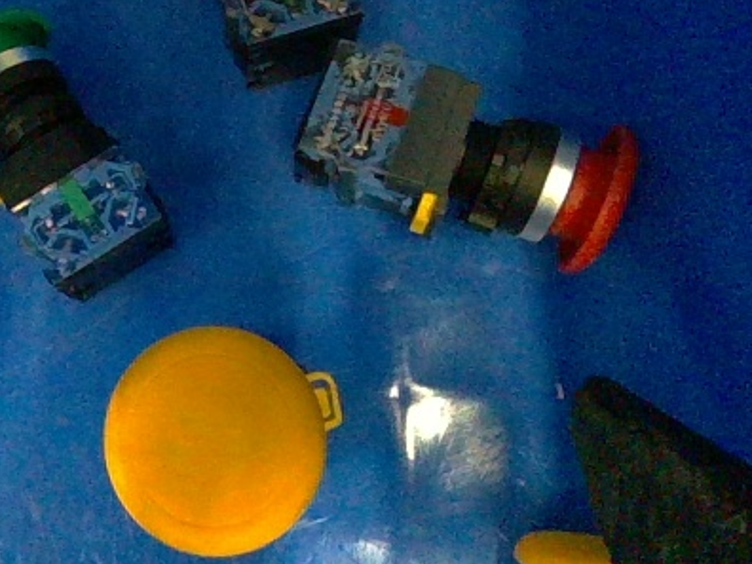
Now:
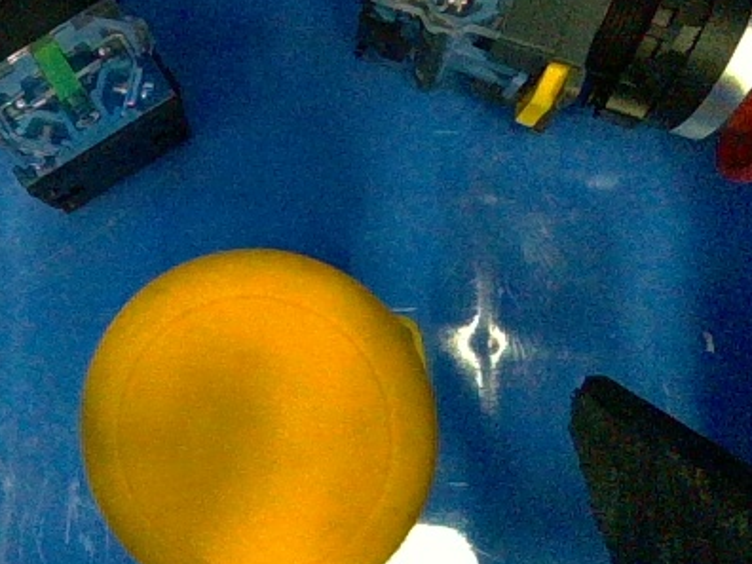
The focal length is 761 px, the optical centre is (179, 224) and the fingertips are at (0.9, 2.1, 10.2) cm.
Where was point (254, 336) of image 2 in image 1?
[213, 378]
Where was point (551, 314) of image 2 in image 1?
[444, 372]
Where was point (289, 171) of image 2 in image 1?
[248, 269]
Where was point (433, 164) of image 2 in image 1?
[355, 262]
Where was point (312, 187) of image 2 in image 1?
[266, 279]
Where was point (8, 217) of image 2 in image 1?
[38, 307]
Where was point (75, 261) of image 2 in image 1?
[88, 338]
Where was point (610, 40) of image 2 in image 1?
[466, 176]
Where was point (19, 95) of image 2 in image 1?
[49, 217]
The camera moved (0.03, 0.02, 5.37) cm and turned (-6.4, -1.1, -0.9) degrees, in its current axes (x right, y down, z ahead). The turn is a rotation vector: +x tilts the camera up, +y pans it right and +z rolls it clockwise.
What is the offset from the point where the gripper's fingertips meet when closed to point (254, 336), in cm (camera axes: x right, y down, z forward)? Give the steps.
Match in image 1: (213, 378)
Lens distortion: small
Corrected for the turn = (213, 378) rotated by (6.4, 1.1, 0.9) degrees = (225, 292)
Shift in y = 292 - 336 = -44 px
Pixels from centre = 292 - 224 = 68 px
Depth = (focal length * move down - pixels from centre * move ahead) / shift = (761 * 0.02 - 68 * 5.37) / (-44) = (15.22 - 365.16) / (-44) = -349.94 / (-44) = 8.0 cm
Right of the camera = (x - centre x) * depth / focal length = (254 - 179) * 8.0 / 761 = 0.8 cm
Down from the camera = (y - centre y) * depth / focal length = (336 - 224) * 8.0 / 761 = 1.2 cm
From the fingertips = (right, down, depth) - fingertips = (0.8, 1.2, 8.0) - (0.9, 2.1, 10.2) = (-0.1, -0.9, -2.2) cm
Is that point where the fingertips would close? no
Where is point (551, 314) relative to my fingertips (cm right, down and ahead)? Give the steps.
Match in image 1: (444, 372)
Lens distortion: small
Corrected for the turn = (444, 372) rotated by (6.4, 1.1, 0.9) degrees = (455, 290)
Shift in x = 455 - 551 = -96 px
Pixels from centre = 455 - 179 = 276 px
Depth = (focal length * move right - pixels from centre * move ahead) / shift = (761 * 0.03 - 276 * 5.37) / (-96) = (22.83 - 1482.12) / (-96) = -1459.29 / (-96) = 15.2 cm
Right of the camera = (x - centre x) * depth / focal length = (551 - 179) * 15.2 / 761 = 7.4 cm
Down from the camera = (y - centre y) * depth / focal length = (314 - 224) * 15.2 / 761 = 1.8 cm
From the fingertips = (right, down, depth) - fingertips = (7.4, 1.8, 15.2) - (0.9, 2.1, 10.2) = (6.5, -0.3, 5.0) cm
Is that point where the fingertips would close? no
